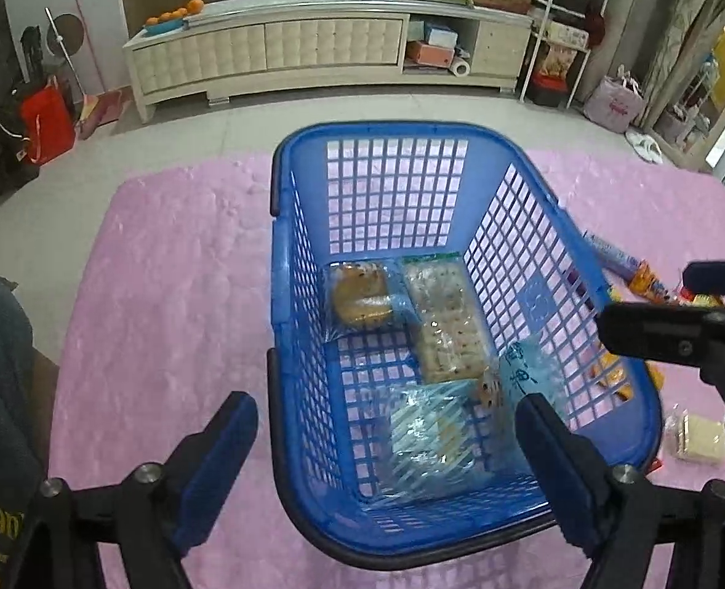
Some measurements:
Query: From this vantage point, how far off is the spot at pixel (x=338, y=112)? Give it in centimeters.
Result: 131.6 cm
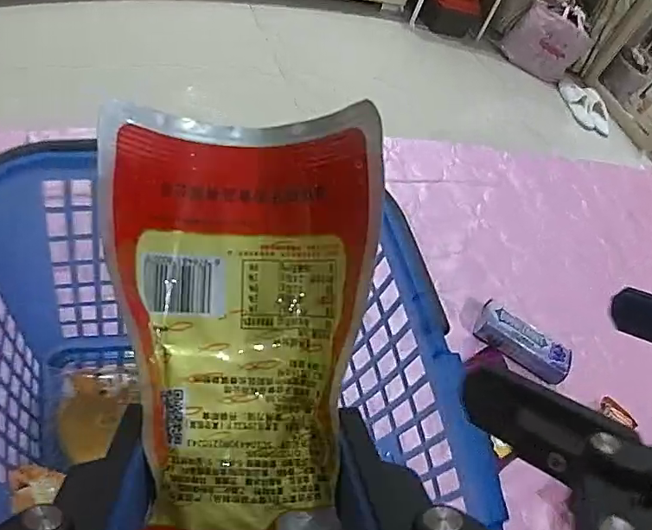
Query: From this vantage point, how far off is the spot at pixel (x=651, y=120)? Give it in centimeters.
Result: 181.3 cm
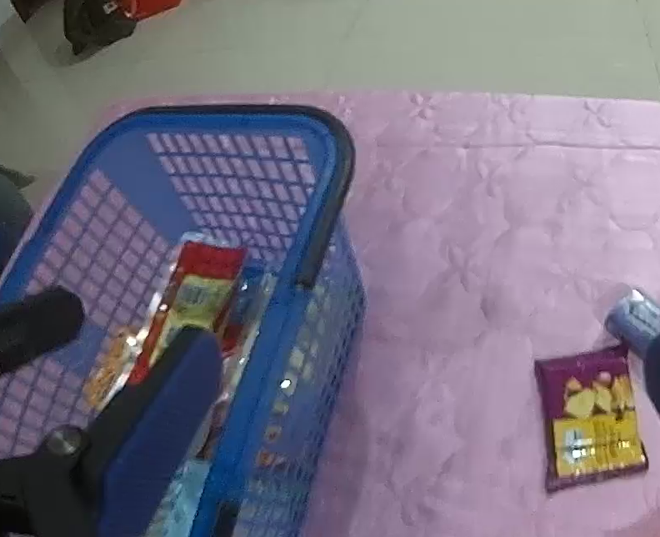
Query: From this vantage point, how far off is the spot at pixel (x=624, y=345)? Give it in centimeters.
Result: 25.0 cm
